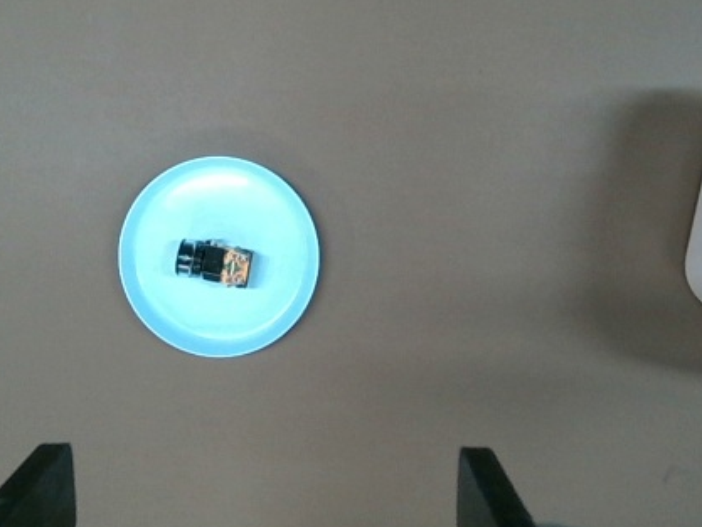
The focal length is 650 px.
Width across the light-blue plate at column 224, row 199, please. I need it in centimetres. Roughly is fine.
19

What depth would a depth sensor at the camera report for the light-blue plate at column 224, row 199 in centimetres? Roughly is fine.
61

